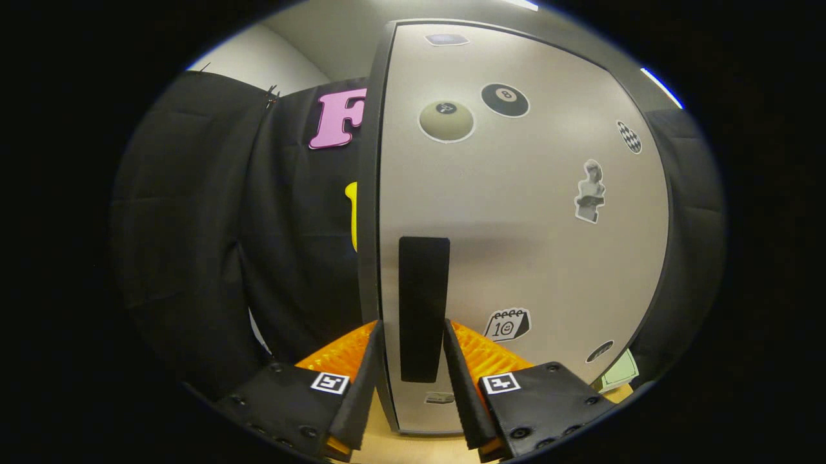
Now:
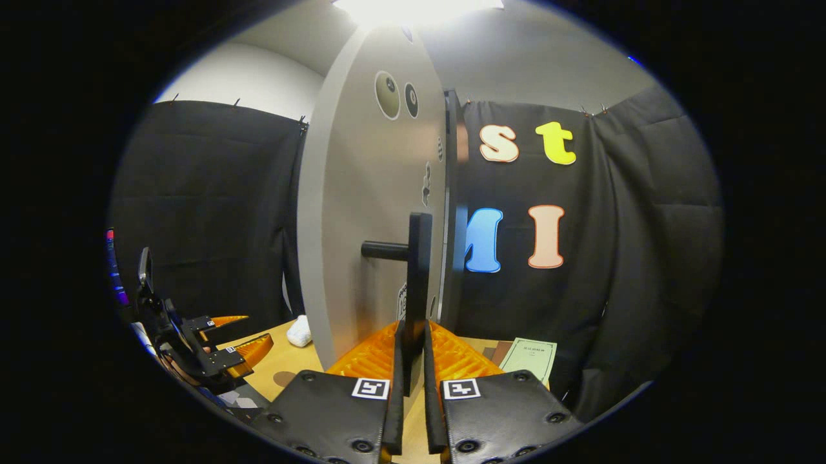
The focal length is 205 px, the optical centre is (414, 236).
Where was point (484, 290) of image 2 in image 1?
hidden
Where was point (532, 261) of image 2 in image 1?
hidden
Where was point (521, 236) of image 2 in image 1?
hidden
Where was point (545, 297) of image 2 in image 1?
hidden
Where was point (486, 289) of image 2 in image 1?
hidden
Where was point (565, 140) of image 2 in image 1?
hidden
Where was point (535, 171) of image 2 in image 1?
hidden
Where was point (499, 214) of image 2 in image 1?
hidden
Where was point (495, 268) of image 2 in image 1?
hidden
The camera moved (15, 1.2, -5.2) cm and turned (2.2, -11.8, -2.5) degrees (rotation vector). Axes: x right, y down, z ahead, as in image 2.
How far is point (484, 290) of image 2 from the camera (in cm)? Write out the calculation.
Match in image 1: hidden, so can't triangulate
Estimated depth ≈ 78.5 cm
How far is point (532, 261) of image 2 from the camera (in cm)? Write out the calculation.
Match in image 1: hidden, so can't triangulate
Estimated depth ≈ 72.0 cm
